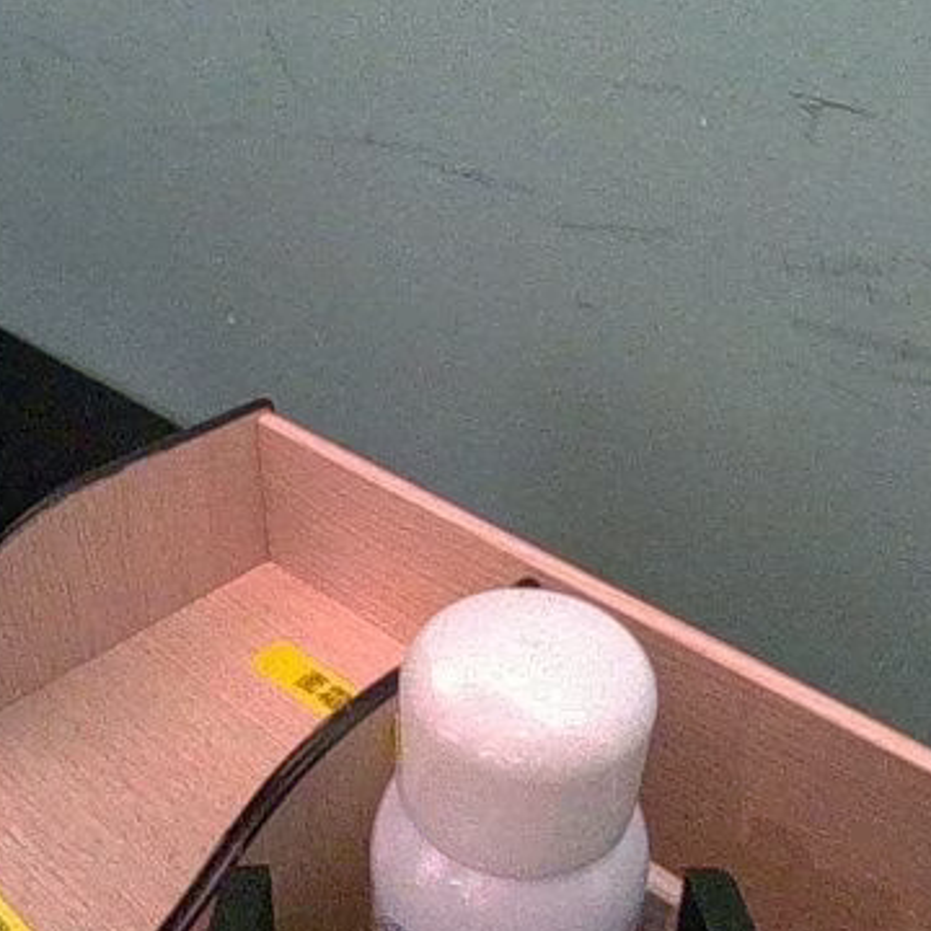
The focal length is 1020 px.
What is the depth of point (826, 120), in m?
0.275
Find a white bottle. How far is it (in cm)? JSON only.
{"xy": [508, 857], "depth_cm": 13.9}
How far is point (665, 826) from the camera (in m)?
0.260
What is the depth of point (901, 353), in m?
0.291
